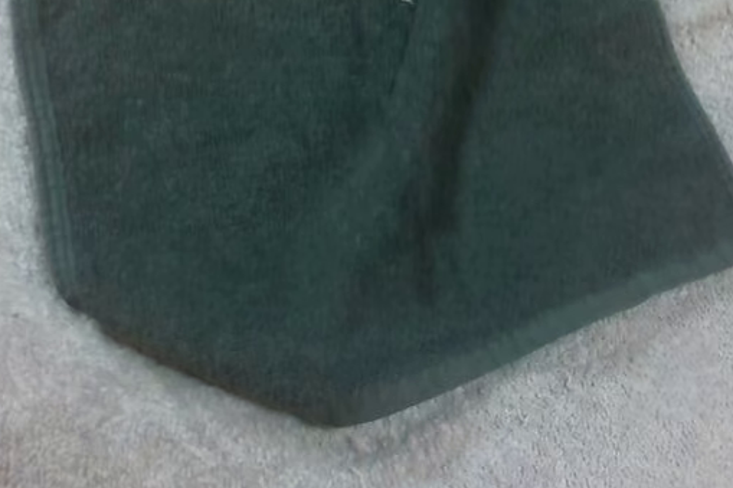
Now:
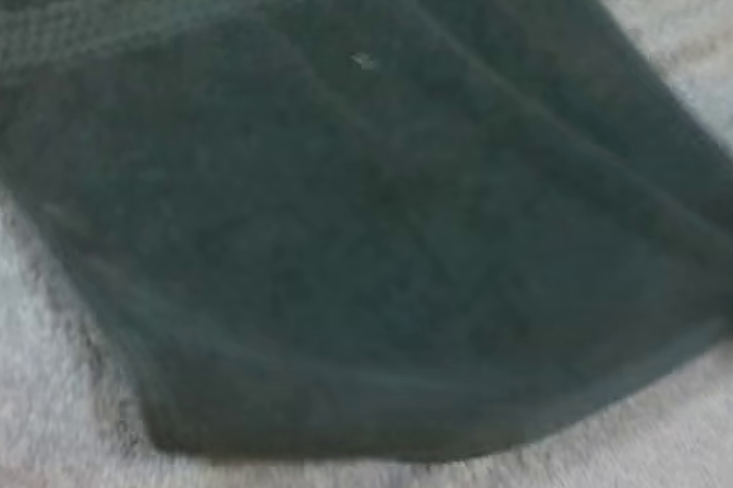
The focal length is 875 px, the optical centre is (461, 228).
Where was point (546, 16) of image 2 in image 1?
out of view
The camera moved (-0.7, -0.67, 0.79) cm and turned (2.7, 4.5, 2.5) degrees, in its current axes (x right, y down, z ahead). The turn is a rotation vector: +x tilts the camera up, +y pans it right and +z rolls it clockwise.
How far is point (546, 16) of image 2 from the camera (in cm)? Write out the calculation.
Match in image 1: out of view, so can't triangulate
Depth ≈ 35.9 cm
